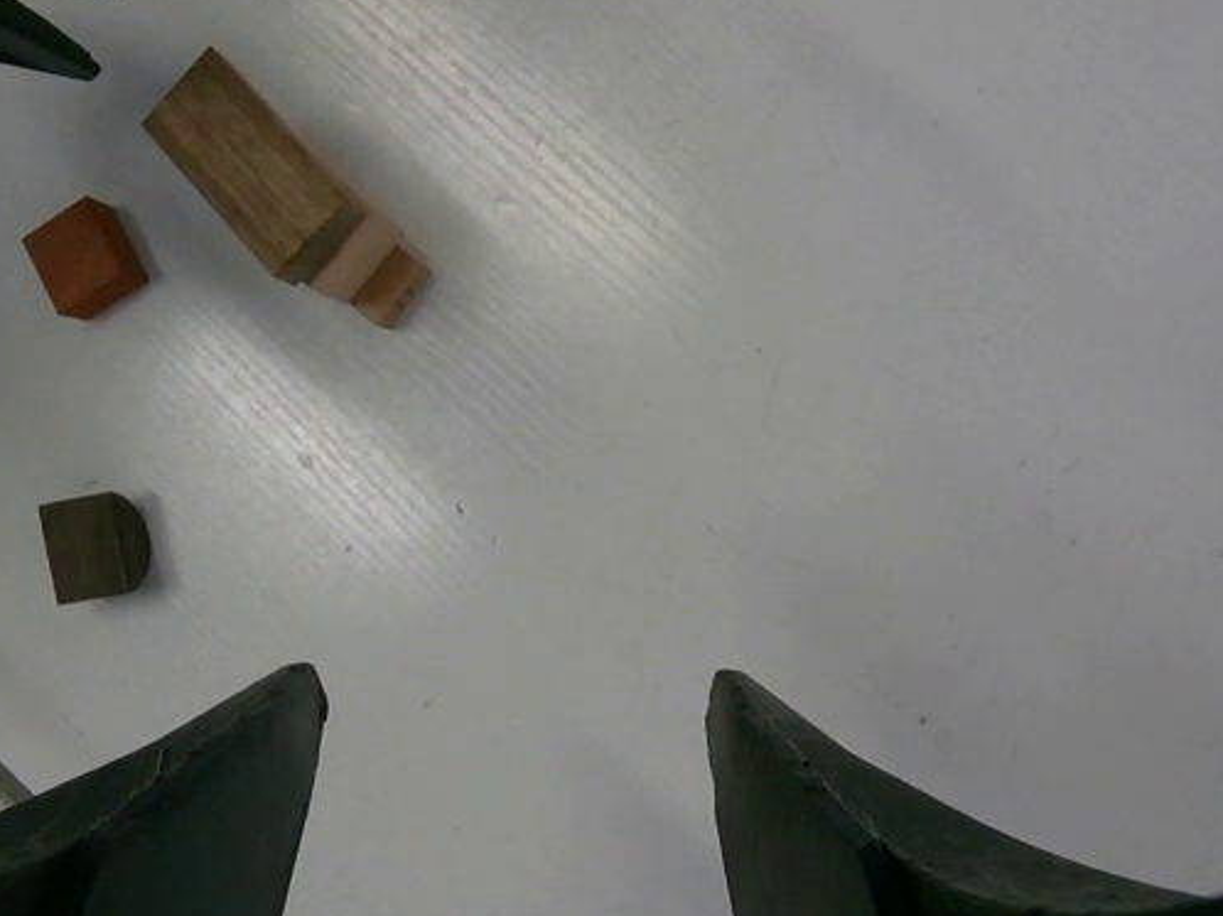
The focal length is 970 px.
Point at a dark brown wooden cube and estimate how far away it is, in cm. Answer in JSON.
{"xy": [97, 536], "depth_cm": 32.9}
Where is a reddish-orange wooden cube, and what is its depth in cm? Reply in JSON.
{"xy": [87, 256], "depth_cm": 32.1}
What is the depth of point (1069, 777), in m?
0.298
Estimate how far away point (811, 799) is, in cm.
9.3
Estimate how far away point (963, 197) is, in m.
0.285
